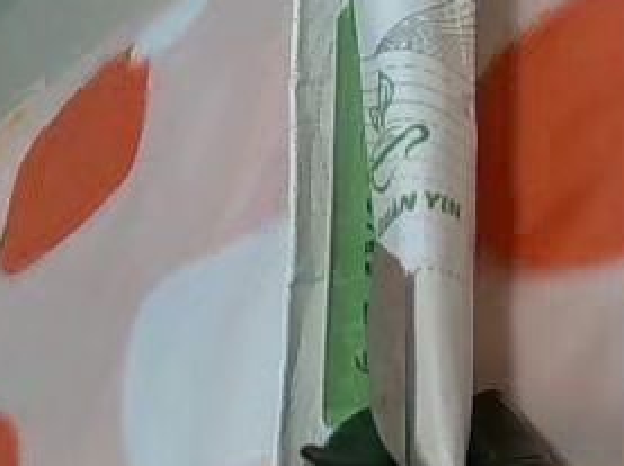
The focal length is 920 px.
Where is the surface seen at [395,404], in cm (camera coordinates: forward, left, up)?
(8.7, -0.8, -1.6)

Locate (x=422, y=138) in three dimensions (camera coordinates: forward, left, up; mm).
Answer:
(100, -12, 10)

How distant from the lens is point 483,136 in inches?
4.98

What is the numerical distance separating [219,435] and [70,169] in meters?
0.110

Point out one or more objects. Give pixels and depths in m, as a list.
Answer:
- tube [390,163]: 0.100 m

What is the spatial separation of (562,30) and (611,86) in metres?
0.014

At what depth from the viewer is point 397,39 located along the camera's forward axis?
0.352ft

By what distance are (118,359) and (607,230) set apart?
9.4 cm

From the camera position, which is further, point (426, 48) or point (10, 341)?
point (10, 341)

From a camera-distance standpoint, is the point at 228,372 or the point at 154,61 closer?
the point at 228,372

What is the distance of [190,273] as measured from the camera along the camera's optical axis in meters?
0.159

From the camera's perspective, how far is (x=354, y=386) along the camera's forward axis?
0.101m

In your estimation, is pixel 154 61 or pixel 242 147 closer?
pixel 242 147

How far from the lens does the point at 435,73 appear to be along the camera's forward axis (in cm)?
10.3

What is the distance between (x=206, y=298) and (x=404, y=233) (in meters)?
0.064

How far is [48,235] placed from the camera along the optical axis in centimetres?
21.3

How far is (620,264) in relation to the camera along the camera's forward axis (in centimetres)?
9.9

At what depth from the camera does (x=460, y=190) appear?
0.099 metres
